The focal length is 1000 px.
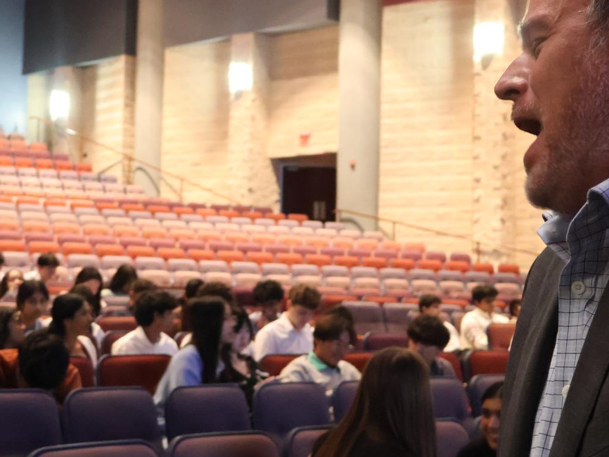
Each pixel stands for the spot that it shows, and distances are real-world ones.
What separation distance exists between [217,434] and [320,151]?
45.0 feet

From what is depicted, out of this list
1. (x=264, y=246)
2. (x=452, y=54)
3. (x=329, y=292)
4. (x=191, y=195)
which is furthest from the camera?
(x=191, y=195)

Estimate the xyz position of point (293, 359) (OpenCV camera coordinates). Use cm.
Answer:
(-7, 77, 592)

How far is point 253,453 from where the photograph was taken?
3567mm

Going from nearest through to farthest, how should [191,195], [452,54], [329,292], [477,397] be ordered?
[477,397] < [329,292] < [452,54] < [191,195]

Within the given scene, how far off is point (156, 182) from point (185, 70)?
2.26 meters

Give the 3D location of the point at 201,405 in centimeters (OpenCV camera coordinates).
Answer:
(-46, 79, 445)

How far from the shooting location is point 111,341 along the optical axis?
6493 millimetres

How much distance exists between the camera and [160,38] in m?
18.9

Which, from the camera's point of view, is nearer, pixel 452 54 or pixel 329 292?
pixel 329 292

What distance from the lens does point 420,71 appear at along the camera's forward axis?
630 inches

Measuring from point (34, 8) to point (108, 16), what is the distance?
9.52 ft

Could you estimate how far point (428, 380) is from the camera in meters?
3.23

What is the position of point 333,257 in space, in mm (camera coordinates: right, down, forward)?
(349, 352, 12533)

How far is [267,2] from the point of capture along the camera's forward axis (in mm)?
17009

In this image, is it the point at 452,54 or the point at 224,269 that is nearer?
the point at 224,269

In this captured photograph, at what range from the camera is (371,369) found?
10.7 ft

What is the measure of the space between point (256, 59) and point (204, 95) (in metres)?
1.86

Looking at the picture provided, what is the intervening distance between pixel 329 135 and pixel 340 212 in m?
1.60

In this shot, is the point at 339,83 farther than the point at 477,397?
Yes

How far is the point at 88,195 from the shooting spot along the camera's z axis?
15.5m

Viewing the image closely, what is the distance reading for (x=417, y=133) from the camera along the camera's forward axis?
1600cm

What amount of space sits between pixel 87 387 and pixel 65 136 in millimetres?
17191
